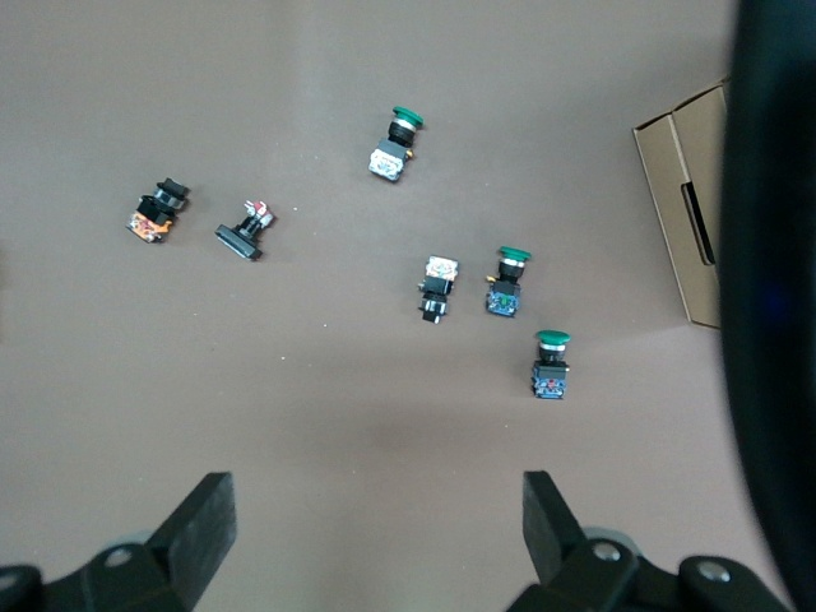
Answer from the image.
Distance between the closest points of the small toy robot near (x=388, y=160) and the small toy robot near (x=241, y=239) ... 126 mm
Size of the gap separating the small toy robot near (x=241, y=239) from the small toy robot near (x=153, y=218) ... 55 mm
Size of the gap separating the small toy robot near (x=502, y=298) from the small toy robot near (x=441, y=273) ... 39 mm
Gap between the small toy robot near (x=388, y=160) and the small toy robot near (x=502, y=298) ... 143 mm
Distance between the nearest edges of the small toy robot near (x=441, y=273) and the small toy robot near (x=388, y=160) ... 97 mm
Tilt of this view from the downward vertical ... 7°
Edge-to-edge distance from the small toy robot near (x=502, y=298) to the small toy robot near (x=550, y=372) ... 38 mm
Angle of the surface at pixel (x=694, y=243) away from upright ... 0°
